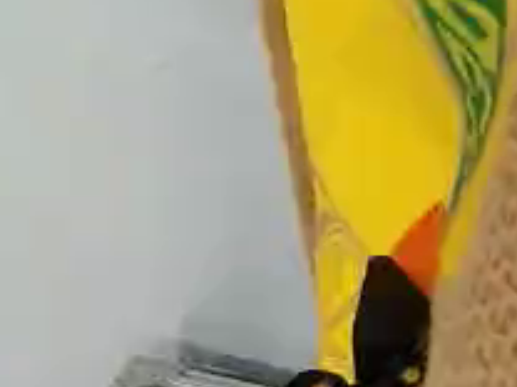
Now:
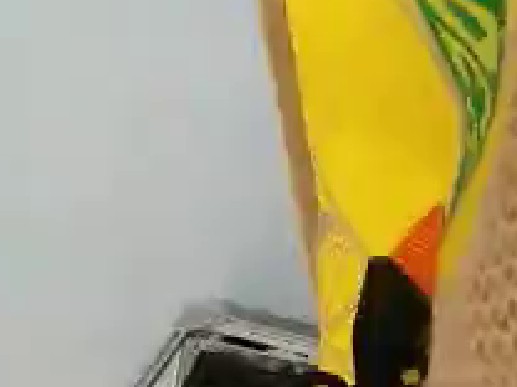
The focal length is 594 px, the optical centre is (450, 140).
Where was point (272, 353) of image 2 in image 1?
out of view
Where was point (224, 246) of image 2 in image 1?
[179, 281]
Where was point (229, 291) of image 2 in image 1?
[188, 330]
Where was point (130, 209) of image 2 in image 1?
[62, 237]
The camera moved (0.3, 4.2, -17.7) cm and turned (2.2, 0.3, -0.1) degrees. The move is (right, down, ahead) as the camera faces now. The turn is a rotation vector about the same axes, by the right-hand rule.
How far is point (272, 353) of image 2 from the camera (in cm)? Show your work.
In image 1: out of view, so can't triangulate
Depth ~ 87.9 cm
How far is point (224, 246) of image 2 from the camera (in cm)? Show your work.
In image 1: (179, 281)
Lens distortion: small
Corrected for the turn = (179, 281) rotated by (-2.2, -0.3, 0.1) degrees = (172, 305)
Parallax in y = 305 - 246 = 59 px
Pixels from centre = 305 - 140 = 165 px
Depth = (focal length * move down - pixels from centre * move ahead) / parallax = (594 * 4.2 - 165 * (-17.7)) / 59 = (2494.8 - (-2920.5)) / 59 = 5415.3 / 59 = 91.8 cm
